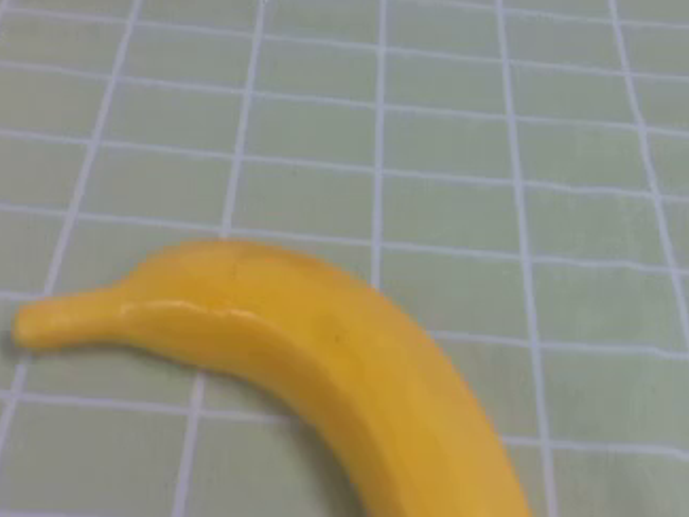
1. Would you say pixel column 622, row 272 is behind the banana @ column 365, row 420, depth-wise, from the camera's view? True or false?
true
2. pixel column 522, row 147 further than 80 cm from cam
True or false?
false
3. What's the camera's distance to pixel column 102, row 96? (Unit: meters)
Pixel column 102, row 96 sits 0.478 m from the camera.
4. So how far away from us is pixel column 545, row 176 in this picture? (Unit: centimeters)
From the lens, pixel column 545, row 176 is about 46.3 cm away.
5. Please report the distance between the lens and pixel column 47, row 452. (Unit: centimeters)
Along the camera's viewing axis, pixel column 47, row 452 is 33.8 cm out.
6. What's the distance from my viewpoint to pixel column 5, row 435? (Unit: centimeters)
The z-distance from the camera to pixel column 5, row 435 is 34.2 cm.
